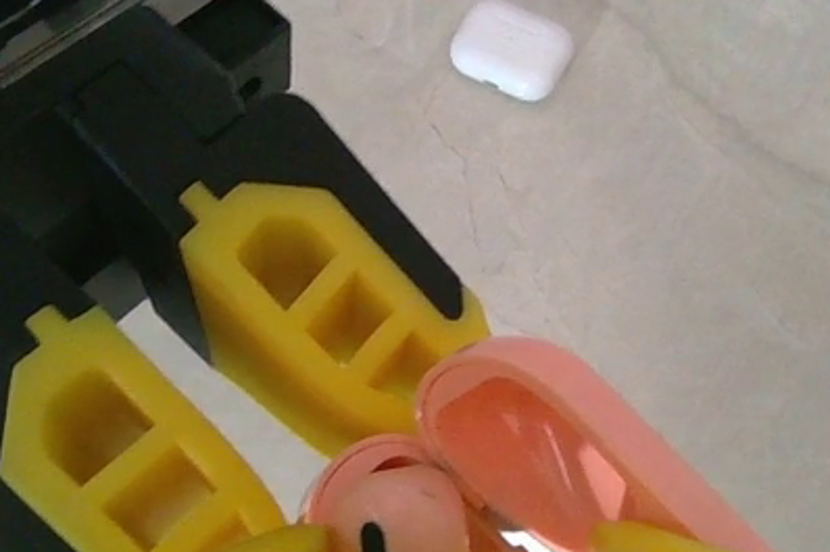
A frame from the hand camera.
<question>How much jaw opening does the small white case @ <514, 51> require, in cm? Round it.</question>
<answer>6 cm</answer>
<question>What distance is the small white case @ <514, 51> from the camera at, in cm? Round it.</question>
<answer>41 cm</answer>
